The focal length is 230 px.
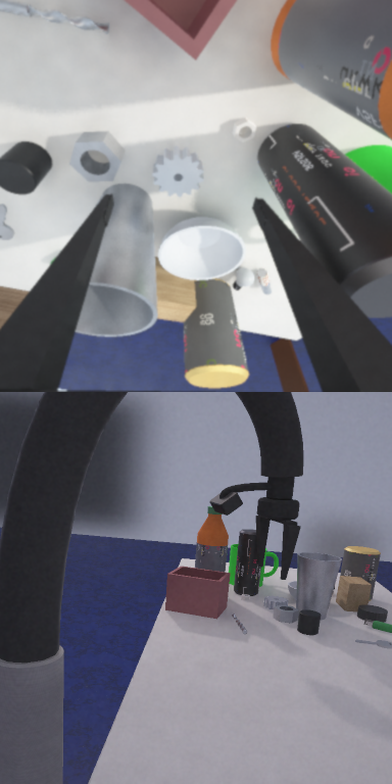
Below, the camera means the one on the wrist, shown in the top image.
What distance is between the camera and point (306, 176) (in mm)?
150

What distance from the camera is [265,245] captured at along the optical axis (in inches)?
11.93

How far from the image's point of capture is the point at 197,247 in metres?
0.291

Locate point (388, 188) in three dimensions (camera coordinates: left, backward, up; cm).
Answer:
(-13.9, -18.3, 0.6)

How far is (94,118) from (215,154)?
11.0cm

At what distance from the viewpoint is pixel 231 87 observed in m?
0.176

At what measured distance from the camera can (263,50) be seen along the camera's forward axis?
0.162 meters

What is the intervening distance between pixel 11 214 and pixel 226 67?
0.267 m

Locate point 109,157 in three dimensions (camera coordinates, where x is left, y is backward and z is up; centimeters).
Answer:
(7.1, -18.2, 3.2)

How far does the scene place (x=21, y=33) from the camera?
139mm

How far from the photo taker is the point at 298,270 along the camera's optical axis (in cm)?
11.1

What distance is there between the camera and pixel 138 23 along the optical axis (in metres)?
0.144

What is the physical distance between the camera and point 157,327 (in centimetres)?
204.9

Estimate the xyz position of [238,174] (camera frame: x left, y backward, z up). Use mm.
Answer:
(-40, -229, 21)

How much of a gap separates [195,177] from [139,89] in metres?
0.086
